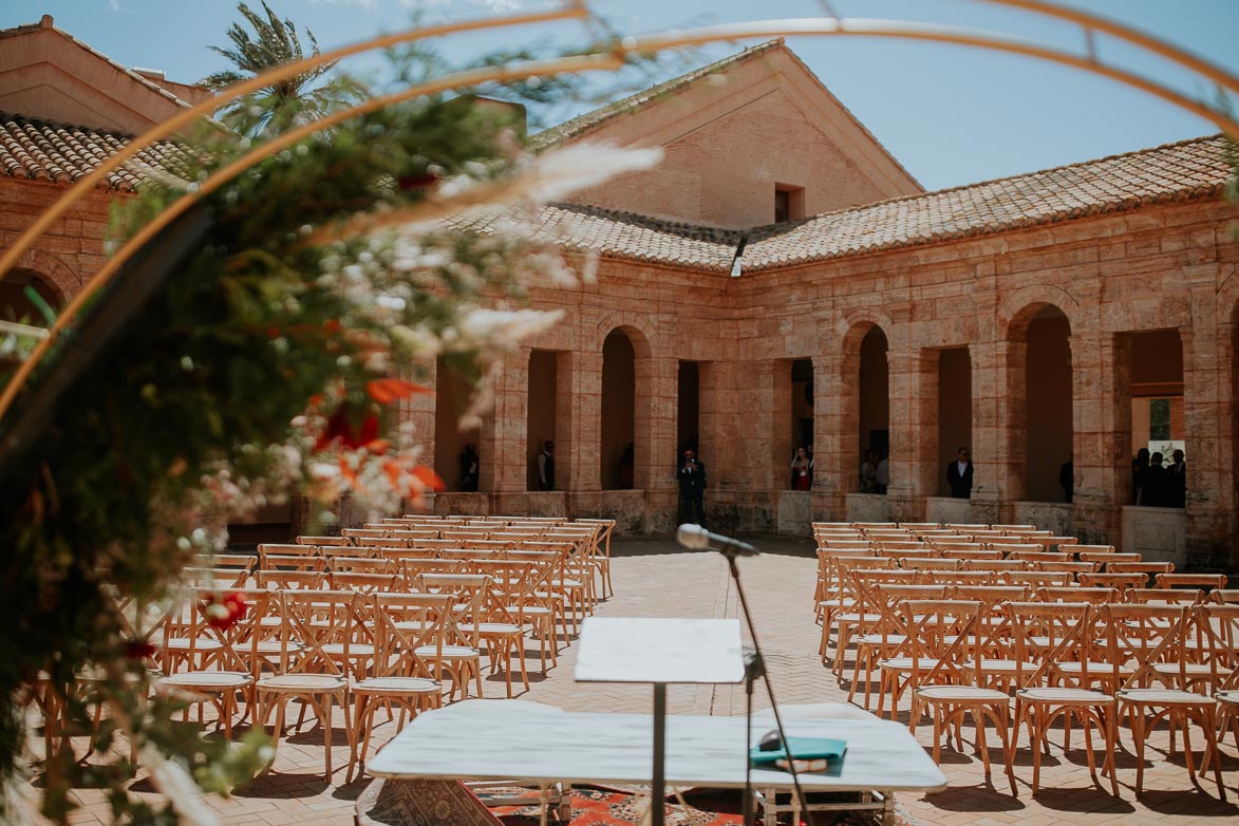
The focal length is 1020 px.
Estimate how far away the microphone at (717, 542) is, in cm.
352.9
